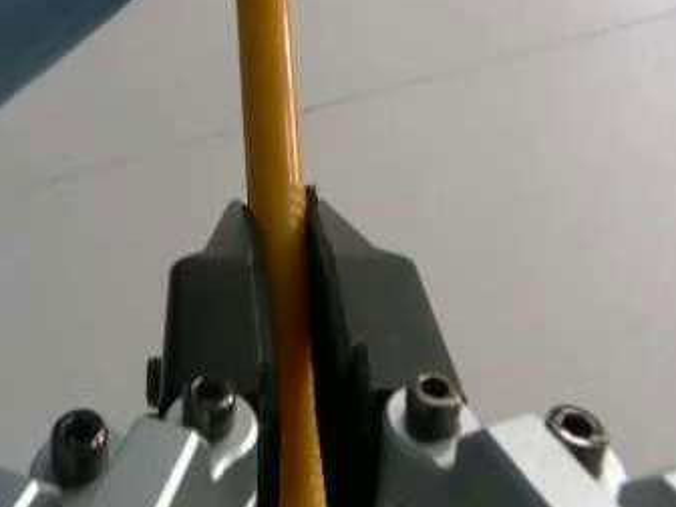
depth of the spot at (49, 99) (cm):
58.9
the spot at (286, 318)/the spot at (212, 391) farther from lens:
spot at (286, 318)
distance from camera to the spot at (226, 51) (cm):
68.9
